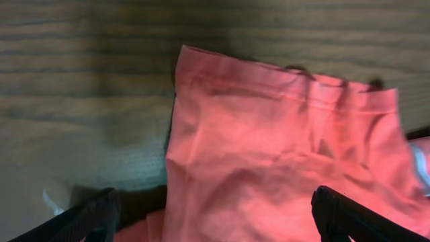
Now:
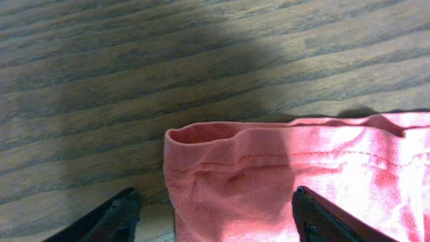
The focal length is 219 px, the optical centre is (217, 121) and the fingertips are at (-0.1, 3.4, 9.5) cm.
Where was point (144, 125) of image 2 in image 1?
[166, 43]
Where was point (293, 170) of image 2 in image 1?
[252, 93]
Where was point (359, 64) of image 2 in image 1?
[304, 40]
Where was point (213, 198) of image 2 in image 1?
[201, 96]
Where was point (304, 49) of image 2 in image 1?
[273, 22]
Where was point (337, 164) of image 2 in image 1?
[279, 96]
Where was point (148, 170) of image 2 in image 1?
[161, 72]
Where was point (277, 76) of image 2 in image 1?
[253, 34]
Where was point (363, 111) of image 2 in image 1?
[301, 69]
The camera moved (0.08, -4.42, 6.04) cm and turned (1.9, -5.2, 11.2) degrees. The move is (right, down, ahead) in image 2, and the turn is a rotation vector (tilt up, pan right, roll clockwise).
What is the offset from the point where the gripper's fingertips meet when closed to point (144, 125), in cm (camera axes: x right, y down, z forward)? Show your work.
Same point in image 1: (166, 43)
Lens distortion: small
Without the rotation = (166, 43) rotated by (-1.9, 5.2, -11.2) degrees = (174, 62)
Shift in y = 62 − 125 = -63 px
Pixels from centre = 62 − 121 = -59 px
Depth = (focal length × move down − pixels from centre × move ahead) / shift = (219 × (-4.42) − (-59) × 6.04) / (-63) = (-967.98 − (-356.36)) / (-63) = -611.62 / (-63) = 9.7 cm
Right of the camera = (x − centre x) × depth / focal length = (144 − 217) × 9.7 / 219 = -3.2 cm
Down from the camera = (y − centre y) × depth / focal length = (125 − 121) × 9.7 / 219 = 0.2 cm
From the fingertips = (right, down, depth) − fingertips = (-3.2, 0.2, 9.7) − (-0.1, 3.4, 9.5) = (-3.1, -3.2, 0.2) cm
Between the fingers? no
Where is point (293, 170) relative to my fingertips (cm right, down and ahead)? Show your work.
Same point in image 1: (252, 93)
Lens distortion: small
Without the rotation = (252, 93) rotated by (-1.9, 5.2, -11.2) degrees = (267, 92)
Shift in y = 92 − 170 = -78 px
Pixels from centre = 92 − 121 = -29 px
Depth = (focal length × move down − pixels from centre × move ahead) / shift = (219 × (-4.42) − (-29) × 6.04) / (-78) = (-967.98 − (-175.16)) / (-78) = -792.82 / (-78) = 10.2 cm
Right of the camera = (x − centre x) × depth / focal length = (293 − 217) × 10.2 / 219 = 3.5 cm
Down from the camera = (y − centre y) × depth / focal length = (170 − 121) × 10.2 / 219 = 2.3 cm
From the fingertips = (right, down, depth) − fingertips = (3.5, 2.3, 10.2) − (-0.1, 3.4, 9.5) = (3.6, -1.1, 0.7) cm
Between the fingers? maybe
